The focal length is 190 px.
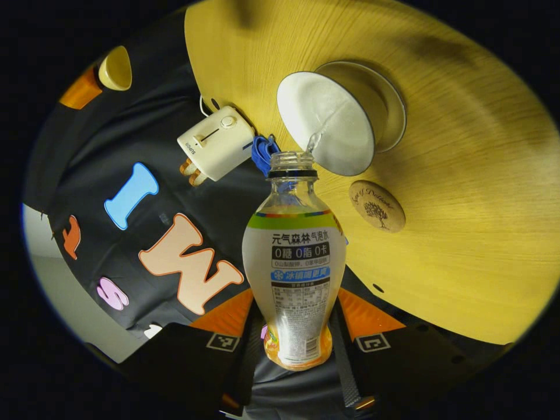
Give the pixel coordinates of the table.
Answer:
[479,204]

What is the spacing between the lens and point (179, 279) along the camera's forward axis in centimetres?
58.0

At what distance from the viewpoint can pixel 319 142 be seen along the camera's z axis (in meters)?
0.127

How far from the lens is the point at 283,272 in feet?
0.243

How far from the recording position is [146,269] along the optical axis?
22.22 inches

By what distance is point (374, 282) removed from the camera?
50.3 cm

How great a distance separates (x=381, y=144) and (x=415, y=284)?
13.01 inches

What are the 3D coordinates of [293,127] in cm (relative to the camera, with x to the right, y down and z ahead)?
(1.0, -7.6, 13.7)

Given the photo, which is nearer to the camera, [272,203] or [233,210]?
[272,203]

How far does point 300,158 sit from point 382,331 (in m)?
0.107

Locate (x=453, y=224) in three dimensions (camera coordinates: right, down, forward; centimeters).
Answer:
(15.8, 1.4, 11.5)

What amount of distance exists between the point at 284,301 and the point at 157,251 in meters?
0.694

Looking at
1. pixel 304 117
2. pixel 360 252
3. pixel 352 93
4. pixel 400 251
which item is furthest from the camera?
pixel 360 252

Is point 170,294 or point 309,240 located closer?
point 309,240

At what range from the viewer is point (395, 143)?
10.5 centimetres

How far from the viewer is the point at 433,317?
0.263 metres

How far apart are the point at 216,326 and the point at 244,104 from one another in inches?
15.70

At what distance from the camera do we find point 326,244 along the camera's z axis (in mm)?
79
